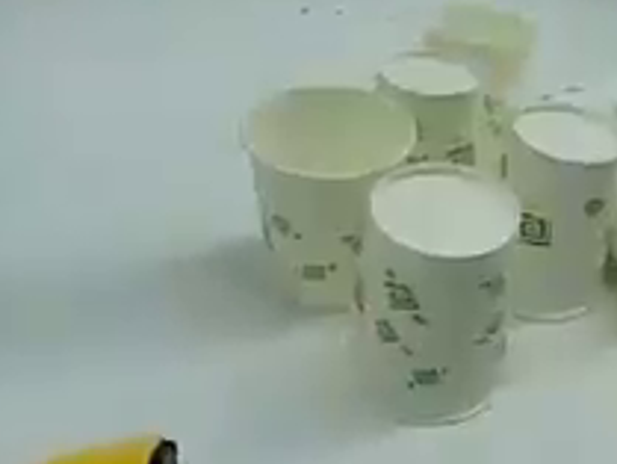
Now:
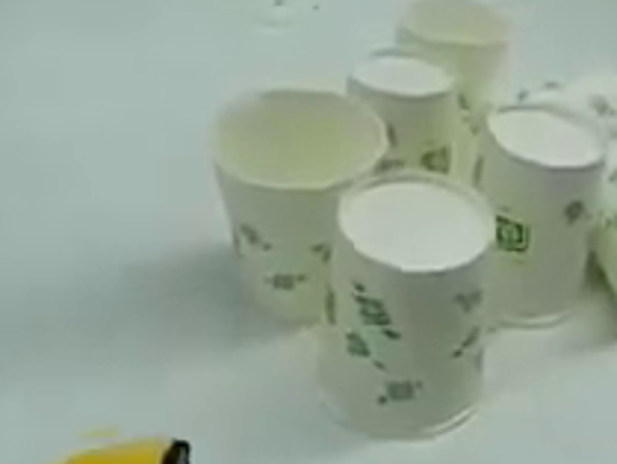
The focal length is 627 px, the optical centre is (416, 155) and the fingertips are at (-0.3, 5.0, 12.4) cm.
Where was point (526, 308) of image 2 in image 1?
[546, 303]
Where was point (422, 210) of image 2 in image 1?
[450, 199]
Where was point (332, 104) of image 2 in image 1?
[362, 100]
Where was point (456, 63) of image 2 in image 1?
[481, 65]
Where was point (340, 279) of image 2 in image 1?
[370, 266]
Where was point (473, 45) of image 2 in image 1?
[498, 49]
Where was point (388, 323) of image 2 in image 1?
[416, 308]
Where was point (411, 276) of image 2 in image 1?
[440, 261]
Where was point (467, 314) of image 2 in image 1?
[492, 301]
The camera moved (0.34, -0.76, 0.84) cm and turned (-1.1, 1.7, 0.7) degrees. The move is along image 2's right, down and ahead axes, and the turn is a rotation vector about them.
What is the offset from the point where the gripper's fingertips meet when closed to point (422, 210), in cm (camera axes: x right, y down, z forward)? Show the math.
Same point in image 1: (450, 199)
Lens distortion: small
Corrected for the turn = (450, 199) rotated by (1.1, -1.7, -0.7) degrees = (432, 187)
Parallax in y = 187 − 210 = -23 px
Pixels from centre = 187 − 155 = 32 px
Depth = (focal length × move down − pixels from centre × move ahead) ÷ parallax = (627 × (-0.76) − 32 × 0.84) ÷ (-23) = (-476.52 − 26.88) ÷ (-23) = -503.4 ÷ (-23) = 21.9 cm
Right of the camera = (x − centre x) × depth ÷ focal length = (422 − 416) × 21.9 ÷ 627 = 0.2 cm
Down from the camera = (y − centre y) × depth ÷ focal length = (210 − 155) × 21.9 ÷ 627 = 1.9 cm
From the fingertips = (right, down, depth) − fingertips = (0.2, 1.9, 21.9) − (-0.3, 5.0, 12.4) = (0.5, -3.1, 9.5) cm
Between the fingers? no
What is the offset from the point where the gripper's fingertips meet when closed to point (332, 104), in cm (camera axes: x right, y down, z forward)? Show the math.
Same point in image 1: (362, 100)
Lens distortion: small
Corrected for the turn = (362, 100) rotated by (1.1, -1.7, -0.7) degrees = (342, 88)
Parallax in y = 88 − 104 = -16 px
Pixels from centre = 88 − 155 = -67 px
Depth = (focal length × move down − pixels from centre × move ahead) ÷ parallax = (627 × (-0.76) − (-67) × 0.84) ÷ (-16) = (-476.52 − (-56.28)) ÷ (-16) = -420.24 ÷ (-16) = 26.3 cm
Right of the camera = (x − centre x) × depth ÷ focal length = (332 − 416) × 26.3 ÷ 627 = -3.5 cm
Down from the camera = (y − centre y) × depth ÷ focal length = (104 − 155) × 26.3 ÷ 627 = -2.1 cm
From the fingertips = (right, down, depth) − fingertips = (-3.5, -2.1, 26.3) − (-0.3, 5.0, 12.4) = (-3.2, -7.1, 13.9) cm
Between the fingers? no
